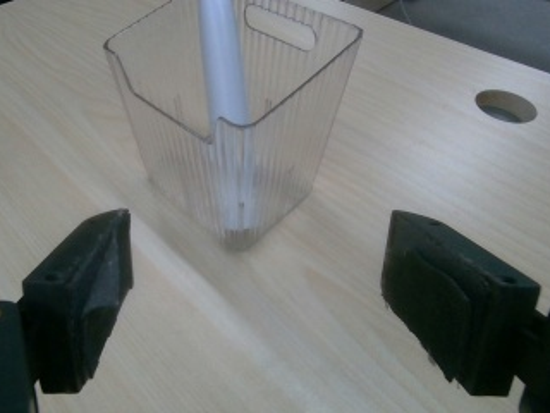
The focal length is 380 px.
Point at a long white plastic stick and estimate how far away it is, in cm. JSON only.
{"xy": [227, 102], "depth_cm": 21.7}
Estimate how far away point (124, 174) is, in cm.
28.8
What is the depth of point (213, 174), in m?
0.195
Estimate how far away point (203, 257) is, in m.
0.241
